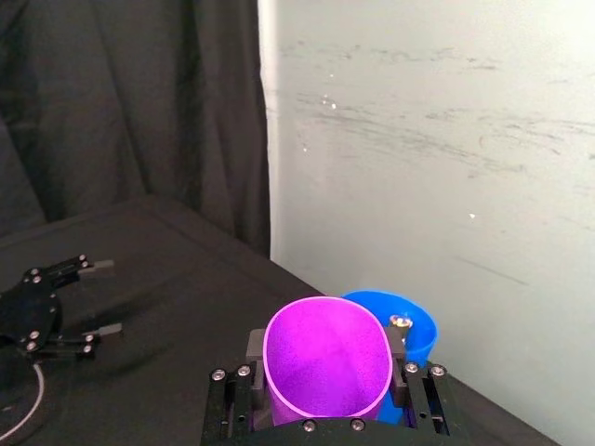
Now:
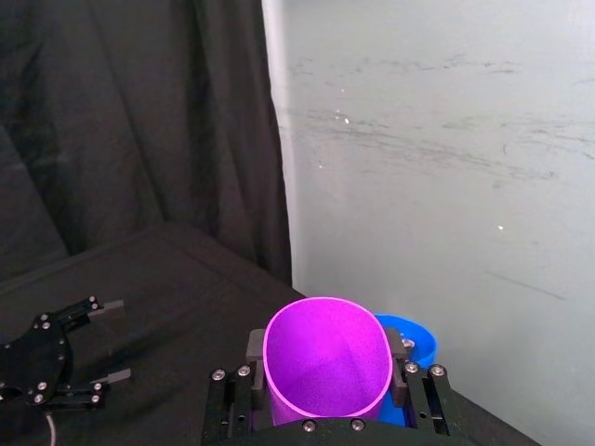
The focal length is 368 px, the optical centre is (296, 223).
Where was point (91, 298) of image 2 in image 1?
[81, 257]
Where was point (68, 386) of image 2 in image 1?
[60, 336]
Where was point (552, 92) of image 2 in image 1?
[527, 90]
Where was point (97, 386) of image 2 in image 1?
[88, 338]
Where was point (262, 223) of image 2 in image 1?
[244, 202]
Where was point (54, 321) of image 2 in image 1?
[44, 275]
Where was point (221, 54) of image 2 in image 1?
[213, 29]
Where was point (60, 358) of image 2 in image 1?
[52, 310]
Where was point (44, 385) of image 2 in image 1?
[36, 334]
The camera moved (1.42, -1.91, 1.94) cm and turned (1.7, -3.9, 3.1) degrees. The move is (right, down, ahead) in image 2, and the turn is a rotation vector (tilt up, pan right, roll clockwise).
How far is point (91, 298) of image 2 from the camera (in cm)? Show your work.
Match in image 1: (81, 257)
Lens distortion: small
With the camera's turn undone = (81, 257) rotated by (-1.7, 3.9, -3.1) degrees = (115, 277)
Disparity in x = 115 − 91 = 24 px
Pixels from centre = 115 − 296 = -181 px
Depth = (focal length × move right − pixels from centre × move ahead) / disparity = (368 × 1.42 − (-181) × 1.94) / 24 = (522.56 − (-351.14)) / 24 = 873.7 / 24 = 36.4 cm
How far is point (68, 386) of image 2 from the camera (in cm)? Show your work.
Match in image 1: (60, 336)
Lens distortion: small
With the camera's turn undone = (60, 336) rotated by (-1.7, 3.9, -3.1) degrees = (98, 355)
Disparity in y = 355 − 386 = -31 px
Pixels from centre = 355 − 223 = 132 px
Depth = (focal length × move down − pixels from centre × move ahead) / disparity = (368 × (-1.91) − 132 × 1.94) / (-31) = (-702.88 − 256.08) / (-31) = -958.96 / (-31) = 30.9 cm
